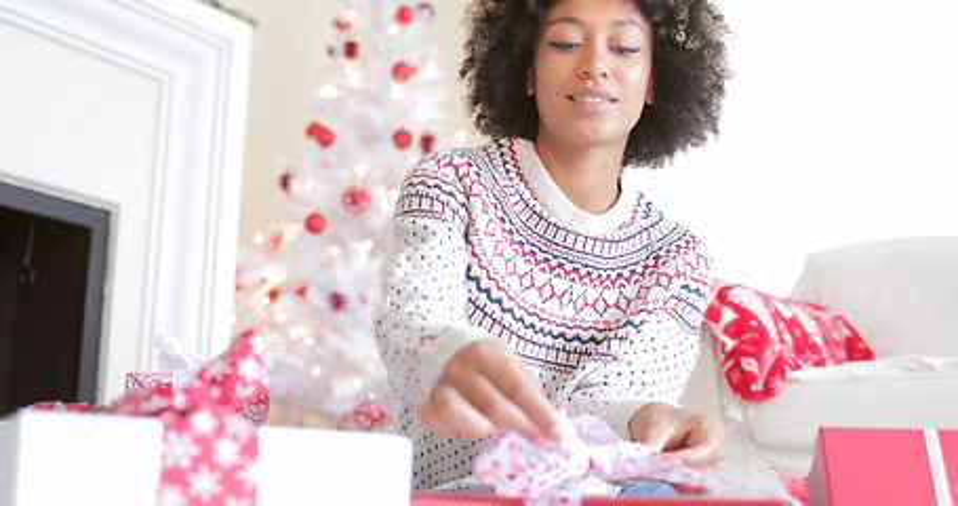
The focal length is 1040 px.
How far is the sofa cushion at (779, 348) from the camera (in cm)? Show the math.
Edges: (713, 339), (864, 340)
Real span ≈ 30.2 cm
Span in the image = √((864 - 713)² + (340 - 339)²) = 151 px
Depth = focal length × real span / span in the image = 1040 × 30.2 / 151 = 208.0 cm
